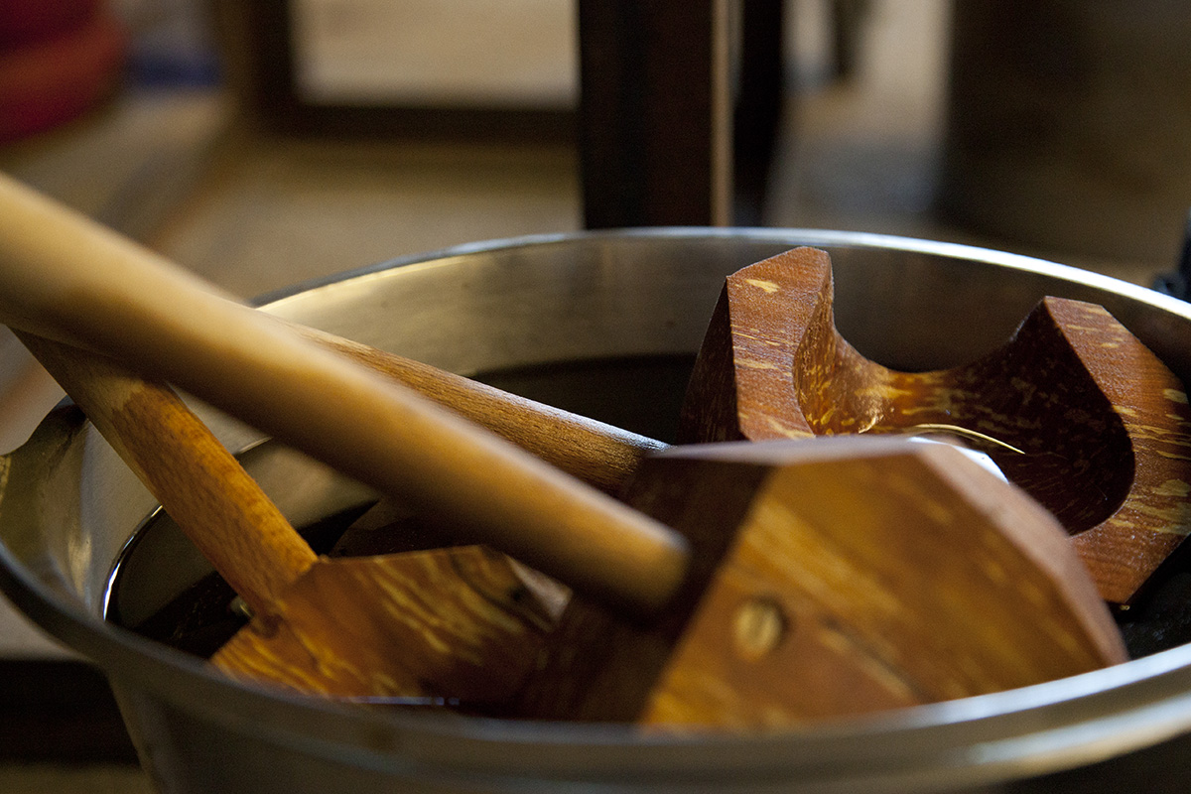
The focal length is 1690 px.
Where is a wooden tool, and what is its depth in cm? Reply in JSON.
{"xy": [832, 590], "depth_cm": 36.0}
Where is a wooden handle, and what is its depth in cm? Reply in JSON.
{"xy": [514, 418], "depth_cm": 47.0}
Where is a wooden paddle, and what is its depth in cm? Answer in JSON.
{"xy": [303, 584], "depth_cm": 40.7}
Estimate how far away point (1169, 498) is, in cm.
45.3
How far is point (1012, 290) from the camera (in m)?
0.533
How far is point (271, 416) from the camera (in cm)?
37.2
